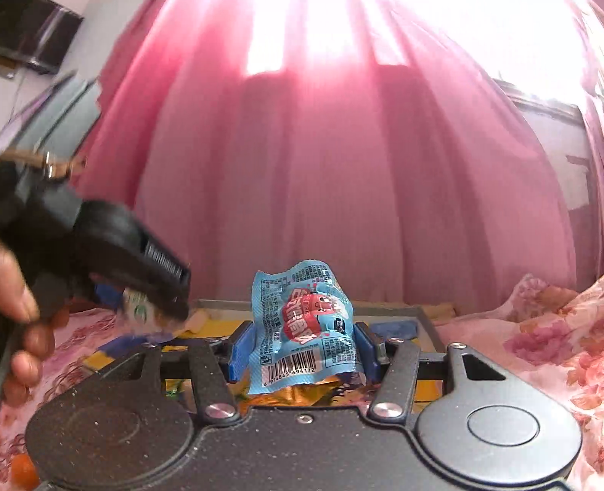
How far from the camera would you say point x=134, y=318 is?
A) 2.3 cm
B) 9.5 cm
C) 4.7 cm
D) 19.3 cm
D
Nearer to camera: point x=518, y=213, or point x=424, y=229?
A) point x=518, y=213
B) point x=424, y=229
A
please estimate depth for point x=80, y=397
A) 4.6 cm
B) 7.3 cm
A
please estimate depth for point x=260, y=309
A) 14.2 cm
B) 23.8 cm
A
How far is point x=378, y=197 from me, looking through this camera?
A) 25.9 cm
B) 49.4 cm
B
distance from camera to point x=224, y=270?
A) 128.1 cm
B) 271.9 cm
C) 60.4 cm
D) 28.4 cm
C
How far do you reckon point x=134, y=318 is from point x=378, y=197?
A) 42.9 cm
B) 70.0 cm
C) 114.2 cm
A
